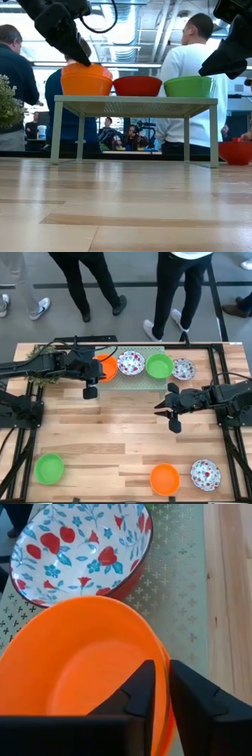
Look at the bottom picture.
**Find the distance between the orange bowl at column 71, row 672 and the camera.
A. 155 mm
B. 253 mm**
A. 155 mm

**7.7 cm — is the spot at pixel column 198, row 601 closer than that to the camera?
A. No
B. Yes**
A. No

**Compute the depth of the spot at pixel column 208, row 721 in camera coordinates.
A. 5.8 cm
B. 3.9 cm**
A. 5.8 cm

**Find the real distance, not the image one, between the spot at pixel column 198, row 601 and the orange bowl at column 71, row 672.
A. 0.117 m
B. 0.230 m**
A. 0.117 m

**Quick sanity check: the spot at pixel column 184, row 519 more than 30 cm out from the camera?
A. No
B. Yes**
A. No

